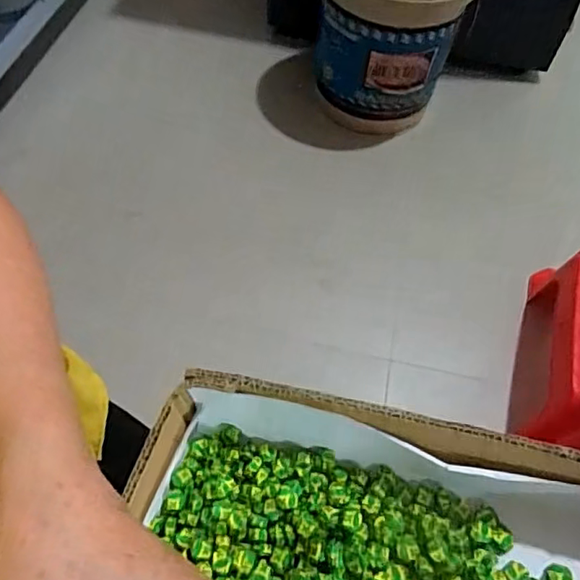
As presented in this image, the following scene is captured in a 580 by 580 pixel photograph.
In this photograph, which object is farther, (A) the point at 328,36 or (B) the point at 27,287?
(A) the point at 328,36

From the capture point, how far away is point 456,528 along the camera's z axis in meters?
0.31

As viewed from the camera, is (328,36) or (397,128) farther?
(397,128)

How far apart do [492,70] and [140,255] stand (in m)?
0.81

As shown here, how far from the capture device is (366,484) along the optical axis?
1.078 ft

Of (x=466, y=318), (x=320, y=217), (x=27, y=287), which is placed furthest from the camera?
(x=320, y=217)

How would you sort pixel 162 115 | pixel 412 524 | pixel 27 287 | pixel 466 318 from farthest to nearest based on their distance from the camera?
pixel 162 115 > pixel 466 318 > pixel 412 524 > pixel 27 287

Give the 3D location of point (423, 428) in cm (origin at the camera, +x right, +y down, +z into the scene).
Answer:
(7.3, 7.5, 29.9)

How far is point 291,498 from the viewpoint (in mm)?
318

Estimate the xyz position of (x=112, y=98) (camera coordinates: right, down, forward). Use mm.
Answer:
(-399, -430, 1184)

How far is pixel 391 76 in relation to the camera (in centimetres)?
89.8

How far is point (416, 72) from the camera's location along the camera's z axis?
2.957 ft

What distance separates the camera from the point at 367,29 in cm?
84.3

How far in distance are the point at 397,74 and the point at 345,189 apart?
22.4cm

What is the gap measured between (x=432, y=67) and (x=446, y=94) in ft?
0.88

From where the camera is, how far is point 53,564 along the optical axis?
17.5cm

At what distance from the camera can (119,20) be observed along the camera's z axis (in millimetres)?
1193

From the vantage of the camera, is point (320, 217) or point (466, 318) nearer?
point (466, 318)

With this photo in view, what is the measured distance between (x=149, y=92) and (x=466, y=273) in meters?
0.78

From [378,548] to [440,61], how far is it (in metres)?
0.83

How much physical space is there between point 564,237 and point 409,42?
40.0 centimetres

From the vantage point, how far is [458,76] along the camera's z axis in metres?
1.12

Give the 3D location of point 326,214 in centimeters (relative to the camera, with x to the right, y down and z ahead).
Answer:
(6.7, -14.0, 99.0)
